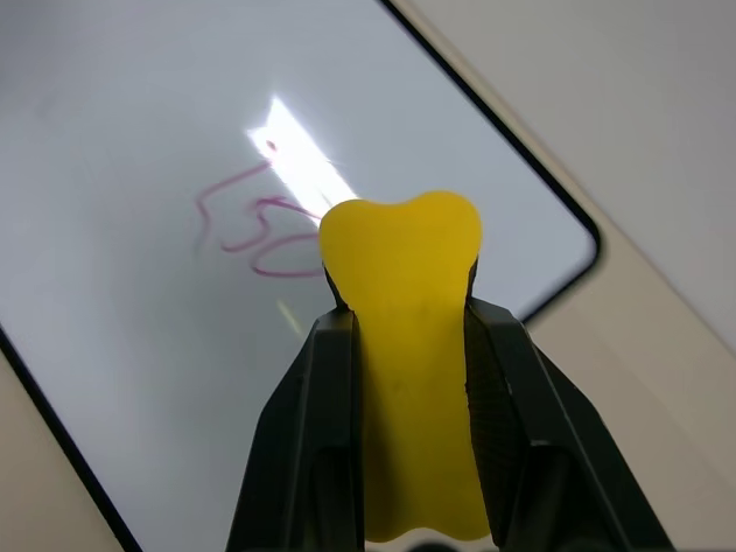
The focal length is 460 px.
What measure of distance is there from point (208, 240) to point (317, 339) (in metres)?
0.116

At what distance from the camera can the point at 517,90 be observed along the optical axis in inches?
8.10

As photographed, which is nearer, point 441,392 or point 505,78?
point 441,392

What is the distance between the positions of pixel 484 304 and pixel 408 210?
2.4cm

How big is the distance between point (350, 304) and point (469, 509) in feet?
0.147

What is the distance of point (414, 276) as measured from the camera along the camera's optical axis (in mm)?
92

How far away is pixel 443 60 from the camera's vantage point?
0.201 metres

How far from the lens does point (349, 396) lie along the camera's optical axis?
0.217ft

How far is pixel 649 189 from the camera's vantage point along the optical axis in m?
0.207

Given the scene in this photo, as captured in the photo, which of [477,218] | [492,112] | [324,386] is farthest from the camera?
[492,112]

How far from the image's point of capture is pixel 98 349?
172mm

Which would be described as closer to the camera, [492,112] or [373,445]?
[373,445]

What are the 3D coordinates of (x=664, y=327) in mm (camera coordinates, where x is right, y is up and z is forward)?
(129, -22, 200)

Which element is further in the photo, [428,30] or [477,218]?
[428,30]

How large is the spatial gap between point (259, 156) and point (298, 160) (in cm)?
1.6

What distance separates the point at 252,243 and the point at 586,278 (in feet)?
0.457

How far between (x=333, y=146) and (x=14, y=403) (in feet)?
0.500

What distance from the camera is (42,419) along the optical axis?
0.164 m

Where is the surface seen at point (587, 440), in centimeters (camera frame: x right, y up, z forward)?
(2.9, -2.2, 6.2)

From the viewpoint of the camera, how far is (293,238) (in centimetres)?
18.1

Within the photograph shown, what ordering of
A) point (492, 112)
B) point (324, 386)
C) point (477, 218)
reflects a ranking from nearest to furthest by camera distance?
point (324, 386)
point (477, 218)
point (492, 112)

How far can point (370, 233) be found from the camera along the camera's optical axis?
0.094 m

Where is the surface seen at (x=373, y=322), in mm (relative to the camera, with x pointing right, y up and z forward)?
(1, -9, 90)
